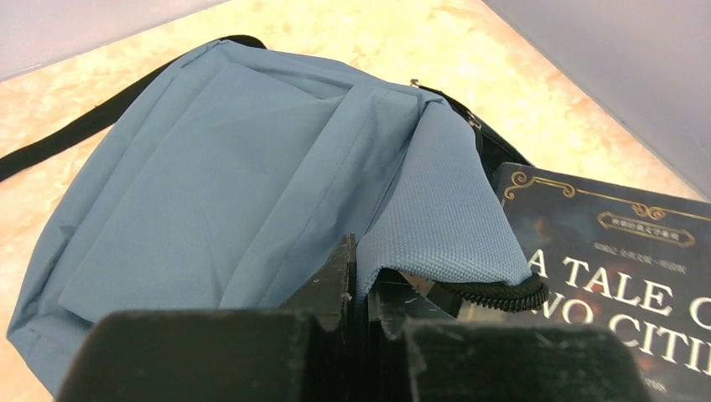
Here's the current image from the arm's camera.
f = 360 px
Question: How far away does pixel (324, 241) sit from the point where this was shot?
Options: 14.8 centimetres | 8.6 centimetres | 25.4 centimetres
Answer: 25.4 centimetres

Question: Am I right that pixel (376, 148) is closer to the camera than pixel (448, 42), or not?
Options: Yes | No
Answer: Yes

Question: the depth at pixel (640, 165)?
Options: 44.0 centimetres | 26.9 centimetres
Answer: 44.0 centimetres

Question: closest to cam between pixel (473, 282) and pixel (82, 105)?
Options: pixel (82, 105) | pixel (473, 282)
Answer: pixel (473, 282)

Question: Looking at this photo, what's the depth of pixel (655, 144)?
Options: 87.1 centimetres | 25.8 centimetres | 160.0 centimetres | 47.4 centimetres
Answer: 47.4 centimetres

